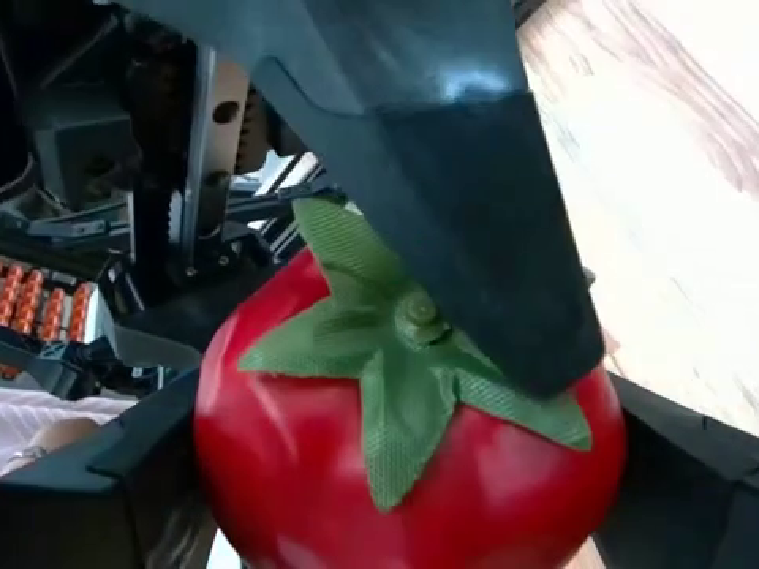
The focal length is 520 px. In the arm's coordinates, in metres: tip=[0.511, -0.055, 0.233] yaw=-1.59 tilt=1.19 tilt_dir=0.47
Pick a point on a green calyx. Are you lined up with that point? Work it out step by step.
Green calyx: pixel (405, 367)
Where the gripper would land if it went straight down: (751, 511)
Offset right in the picture ≈ 0.030 m, after correcting for the viewing angle (in raw pixels, the point is left of the landing spot)
Offset up in the picture ≈ -0.017 m, after correcting for the viewing angle (in raw pixels, the point is above the landing spot)
Picture right, in the arm's axes = (cos(yaw), sin(yaw)) = (cos(-1.59), sin(-1.59)) = (-0.019, -1.000)
Picture up, in the arm's axes = (-sin(yaw), cos(yaw)) = (1.000, -0.019)
Move = offset right * picture right + offset up * picture up = 0.030 * (-0.019, -1.000) + (-0.017) * (1.000, -0.019) = (-0.018, -0.030) m
Target = tip + move = (0.511, -0.055) + (-0.018, -0.030) = (0.493, -0.085) m
Distance to move = sqrt((-0.018)^2 + (-0.030)^2) = 0.035 m
Lined up (within 0.02 m)? 0.035 >= 0.02, so no
